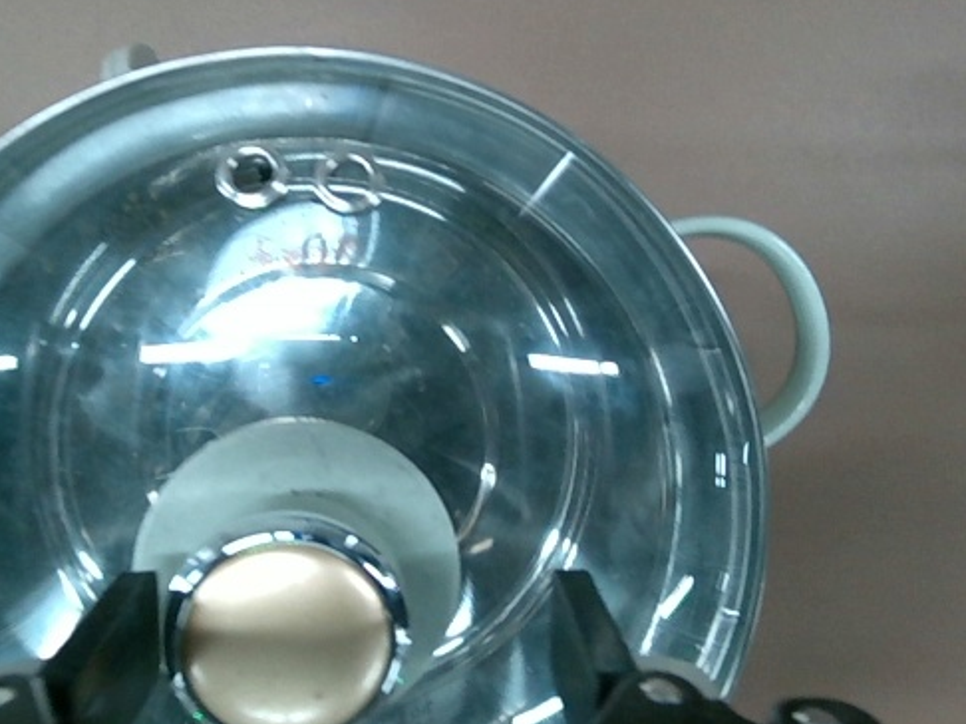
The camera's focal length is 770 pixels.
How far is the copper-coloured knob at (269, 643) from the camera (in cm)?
14.2
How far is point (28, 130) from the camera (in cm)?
17.8
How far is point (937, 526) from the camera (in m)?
0.352
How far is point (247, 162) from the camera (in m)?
0.199
